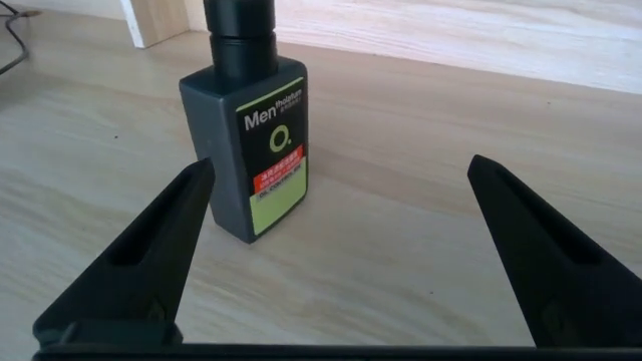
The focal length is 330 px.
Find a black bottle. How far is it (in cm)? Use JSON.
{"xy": [244, 95], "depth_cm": 14.4}
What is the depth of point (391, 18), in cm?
41.1
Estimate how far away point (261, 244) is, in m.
0.201
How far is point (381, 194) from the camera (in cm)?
23.7
